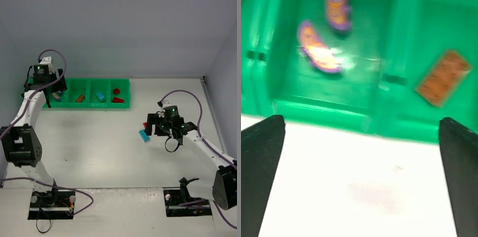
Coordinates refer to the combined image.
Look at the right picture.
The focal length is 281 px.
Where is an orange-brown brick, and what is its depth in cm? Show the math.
Pixel: (442, 77)
Opposite edges: (425, 100), (461, 55)
Apparent span = sqrt((461 - 425)^2 + (100 - 55)^2) = 58 px
Real span: about 6.8 cm
Distance from the camera = focal length * real span / apparent span = 281 * 6.8 / 58 = 32.9 cm
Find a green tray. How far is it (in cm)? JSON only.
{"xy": [322, 111], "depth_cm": 27.6}
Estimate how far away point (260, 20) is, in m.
0.242
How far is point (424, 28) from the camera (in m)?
0.332
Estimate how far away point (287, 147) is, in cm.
31.6
